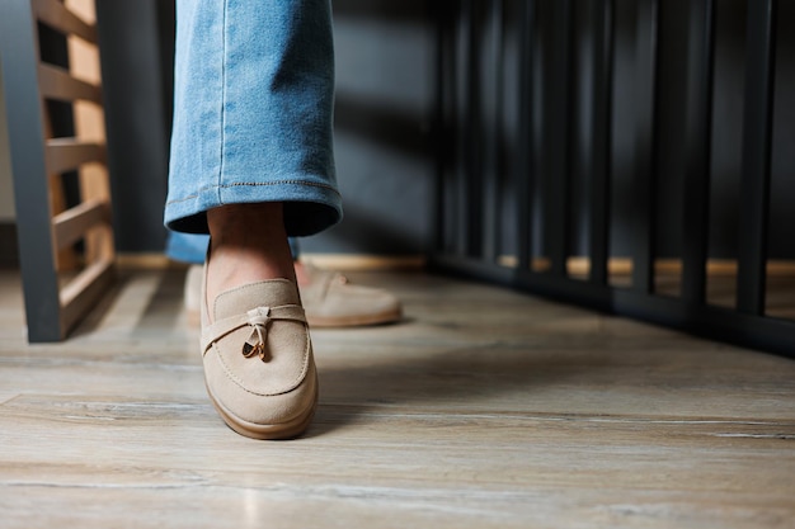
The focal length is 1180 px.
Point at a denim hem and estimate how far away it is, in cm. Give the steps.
Location: (291, 193)
Endpoints: (165, 208), (340, 203)
Apparent size = √((340 - 165)² + (208 - 203)²) = 175 px
True size ≈ 15.1 cm
Distance = focal length × true size / apparent size = 1180 × 15.1 / 175 = 101.8 cm
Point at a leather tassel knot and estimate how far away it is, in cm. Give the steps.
Location: (257, 333)
Endpoints: (254, 355), (260, 307)
Apparent size = √((260 - 254)² + (355 - 307)²) = 48 px
True size ≈ 4.2 cm
Distance = focal length × true size / apparent size = 1180 × 4.2 / 48 = 103.2 cm
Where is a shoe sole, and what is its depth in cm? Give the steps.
Location: (266, 428)
Endpoints: (221, 417), (307, 425)
Apparent size = √((307 - 221)² + (425 - 417)²) = 86 px
True size ≈ 7.3 cm
Distance = focal length × true size / apparent size = 1180 × 7.3 / 86 = 100.2 cm
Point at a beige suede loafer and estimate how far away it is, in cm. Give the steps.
Location: (319, 300)
Endpoints: (184, 289), (400, 307)
Apparent size = √((400 - 184)² + (307 - 289)²) = 217 px
True size ≈ 26.7 cm
Distance = focal length × true size / apparent size = 1180 × 26.7 / 217 = 145.2 cm
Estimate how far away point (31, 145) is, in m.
1.301
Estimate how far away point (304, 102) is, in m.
0.989
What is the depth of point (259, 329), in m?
1.014
